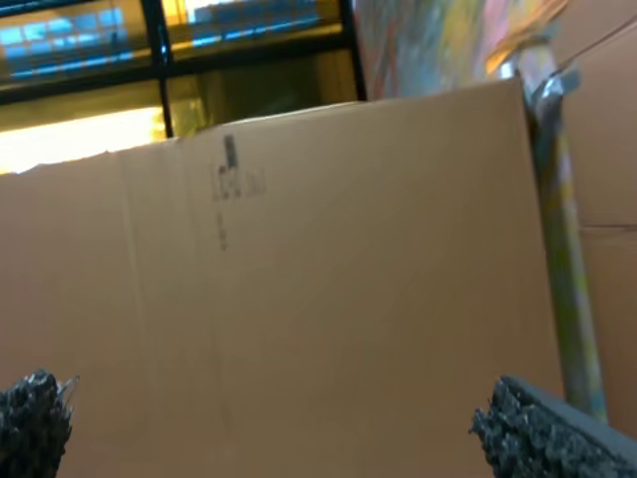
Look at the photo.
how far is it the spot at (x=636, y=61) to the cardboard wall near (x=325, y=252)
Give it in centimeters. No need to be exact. My estimate is 58 centimeters.
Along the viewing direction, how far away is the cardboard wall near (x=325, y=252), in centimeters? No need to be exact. Around 87 centimeters.
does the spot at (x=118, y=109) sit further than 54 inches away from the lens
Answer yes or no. yes
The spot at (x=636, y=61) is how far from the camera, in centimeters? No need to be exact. I'd say 67 centimeters.
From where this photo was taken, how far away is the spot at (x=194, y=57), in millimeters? I'd say 3087 millimeters.
